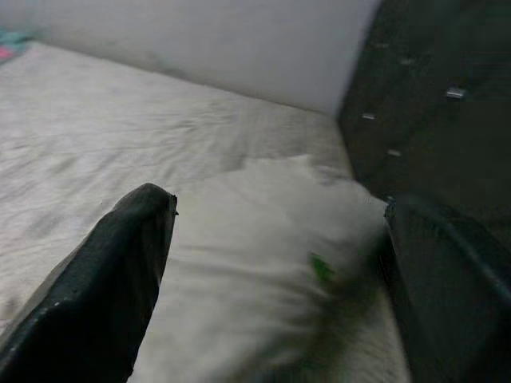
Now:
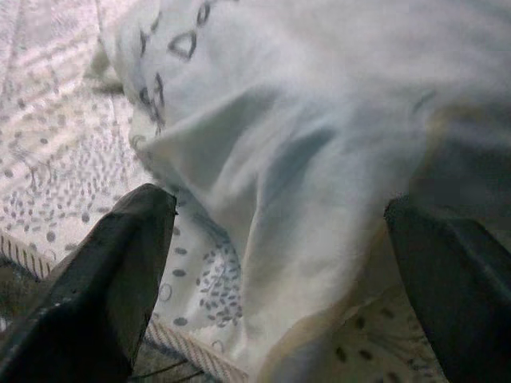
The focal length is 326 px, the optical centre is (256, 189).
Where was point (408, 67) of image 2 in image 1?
[204, 365]
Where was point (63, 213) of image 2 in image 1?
out of view
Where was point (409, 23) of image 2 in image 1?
[210, 320]
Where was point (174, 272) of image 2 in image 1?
out of view
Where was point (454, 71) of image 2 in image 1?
[231, 352]
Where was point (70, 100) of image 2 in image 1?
out of view
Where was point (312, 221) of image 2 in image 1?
out of view
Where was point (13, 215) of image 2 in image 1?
out of view
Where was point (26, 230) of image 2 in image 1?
out of view
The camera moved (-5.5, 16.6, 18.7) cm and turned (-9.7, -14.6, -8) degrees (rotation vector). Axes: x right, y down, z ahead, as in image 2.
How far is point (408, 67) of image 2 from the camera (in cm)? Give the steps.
In image 1: (204, 365)
Lens distortion: small
With the camera's turn undone = (204, 365) rotated by (9.7, 14.6, 8) degrees = (270, 295)
Disparity in y = 295 - 67 = 228 px
Pixels from centre = 295 - 189 = 106 px
Depth = (focal length · move down - pixels from centre · move ahead) / disparity = (326 · 16.6 - 106 · 18.7) / 228 = (5411.6 - 1982.2) / 228 = 3429.4 / 228 = 15.0 cm
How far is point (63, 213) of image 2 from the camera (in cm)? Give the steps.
In image 1: out of view, so can't triangulate
Depth by eye ≈ 23.2 cm
